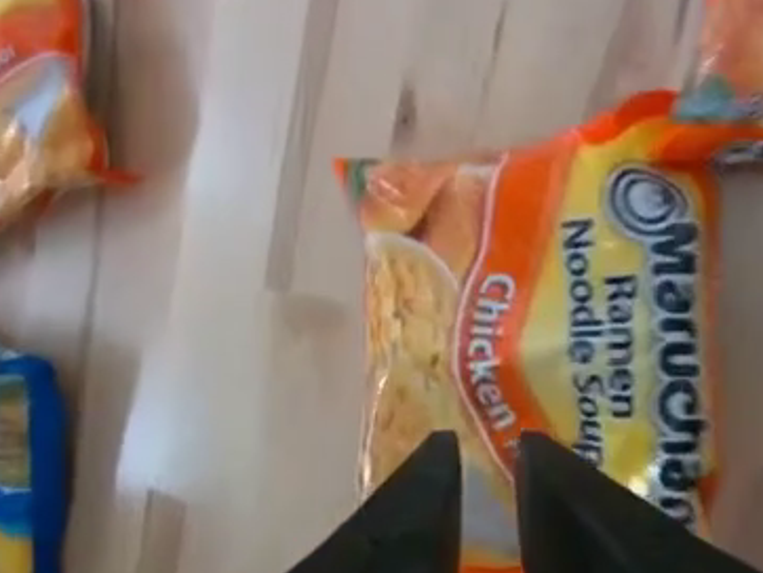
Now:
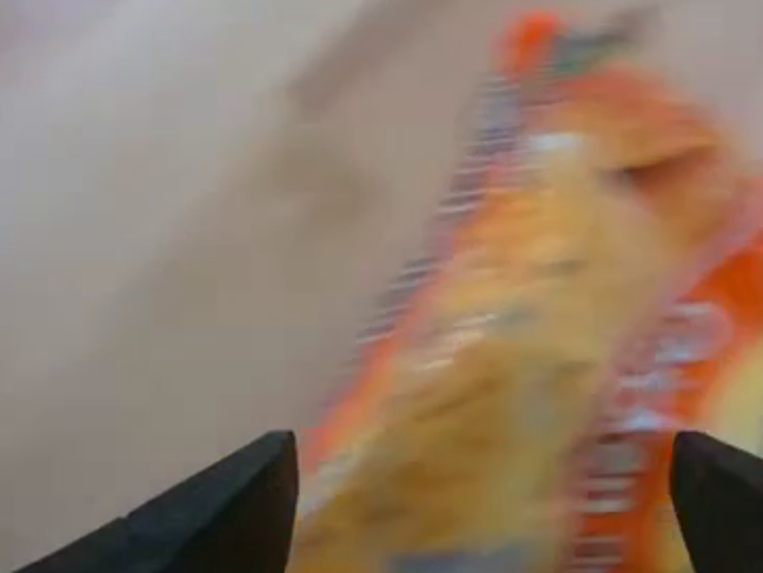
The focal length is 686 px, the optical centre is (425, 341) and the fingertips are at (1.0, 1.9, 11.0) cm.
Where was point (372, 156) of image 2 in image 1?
[322, 291]
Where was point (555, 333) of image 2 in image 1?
[417, 348]
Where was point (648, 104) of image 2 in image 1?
[407, 179]
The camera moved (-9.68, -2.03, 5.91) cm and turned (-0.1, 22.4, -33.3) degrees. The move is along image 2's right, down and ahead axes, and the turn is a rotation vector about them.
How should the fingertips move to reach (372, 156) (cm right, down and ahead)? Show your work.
In image 1: (322, 291)
Lens distortion: small
Corrected for the turn = (322, 291) rotated by (0.1, -22.4, 33.3) degrees = (86, 145)
Parallax in x = 86 - 372 = -286 px
Pixels from centre = 86 - 425 = -339 px
Depth = (focal length * move right - pixels from centre * move ahead) / parallax = (686 * (-9.68) - (-339) * 5.91) / (-286) = (-6640.48 - (-2003.49)) / (-286) = -4636.99 / (-286) = 16.2 cm
Right of the camera = (x - centre x) * depth / focal length = (372 - 425) * 16.2 / 686 = -1.3 cm
Down from the camera = (y - centre y) * depth / focal length = (156 - 341) * 16.2 / 686 = -4.4 cm
From the fingertips = (right, down, depth) - fingertips = (-1.3, -4.4, 16.2) - (1.0, 1.9, 11.0) = (-2.3, -6.3, 5.2) cm
Between the fingers? no
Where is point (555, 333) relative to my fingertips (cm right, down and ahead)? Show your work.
In image 1: (417, 348)
Lens distortion: small
Corrected for the turn = (417, 348) rotated by (0.1, -22.4, 33.3) degrees = (147, 260)
Parallax in x = 147 - 555 = -408 px
Pixels from centre = 147 - 425 = -278 px
Depth = (focal length * move right - pixels from centre * move ahead) / parallax = (686 * (-9.68) - (-278) * 5.91) / (-408) = (-6640.48 - (-1642.98)) / (-408) = -4997.5 / (-408) = 12.2 cm
Right of the camera = (x - centre x) * depth / focal length = (555 - 425) * 12.2 / 686 = 2.3 cm
Down from the camera = (y - centre y) * depth / focal length = (333 - 341) * 12.2 / 686 = -0.1 cm
From the fingertips = (right, down, depth) - fingertips = (2.3, -0.1, 12.2) - (1.0, 1.9, 11.0) = (1.3, -2.0, 1.2) cm
Between the fingers? no
